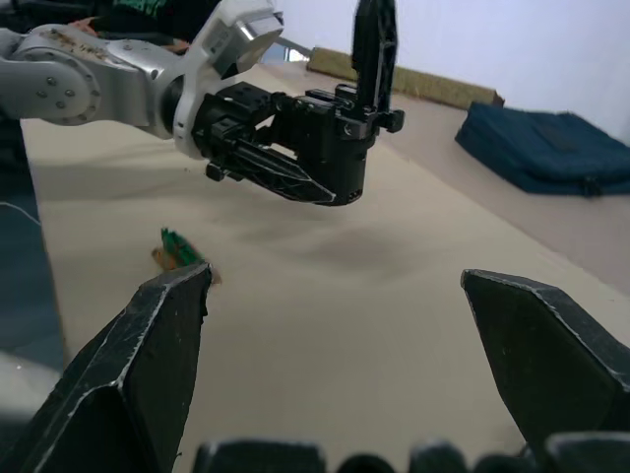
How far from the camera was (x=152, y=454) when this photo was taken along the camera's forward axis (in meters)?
0.064

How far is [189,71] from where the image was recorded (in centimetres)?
26.2

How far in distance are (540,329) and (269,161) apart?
0.212 meters

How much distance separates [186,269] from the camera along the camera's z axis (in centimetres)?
9.5

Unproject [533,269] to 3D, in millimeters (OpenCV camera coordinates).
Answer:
(180, 29, 321)

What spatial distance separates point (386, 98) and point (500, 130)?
13.05 inches

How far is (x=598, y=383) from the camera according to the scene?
6.0cm

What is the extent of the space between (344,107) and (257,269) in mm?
122

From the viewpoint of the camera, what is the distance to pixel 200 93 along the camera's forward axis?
0.265m

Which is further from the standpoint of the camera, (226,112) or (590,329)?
(226,112)

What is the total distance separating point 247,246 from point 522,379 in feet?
0.751

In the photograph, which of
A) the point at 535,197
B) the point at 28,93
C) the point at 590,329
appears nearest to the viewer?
the point at 590,329

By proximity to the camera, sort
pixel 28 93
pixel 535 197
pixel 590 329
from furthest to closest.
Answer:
pixel 535 197
pixel 28 93
pixel 590 329

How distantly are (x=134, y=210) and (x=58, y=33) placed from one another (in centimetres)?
13.3

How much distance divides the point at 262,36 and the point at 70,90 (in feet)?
0.462

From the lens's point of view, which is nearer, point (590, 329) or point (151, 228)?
point (590, 329)

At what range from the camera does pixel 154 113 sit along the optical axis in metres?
0.286

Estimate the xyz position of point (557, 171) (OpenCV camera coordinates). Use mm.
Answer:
(293, -76, 469)

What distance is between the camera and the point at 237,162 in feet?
0.877

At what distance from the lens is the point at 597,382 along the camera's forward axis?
0.061 metres

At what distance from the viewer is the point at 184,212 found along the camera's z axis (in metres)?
0.310

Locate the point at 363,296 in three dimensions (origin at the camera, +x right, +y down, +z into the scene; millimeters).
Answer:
(32, 42, 264)

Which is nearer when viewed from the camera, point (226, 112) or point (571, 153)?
point (226, 112)
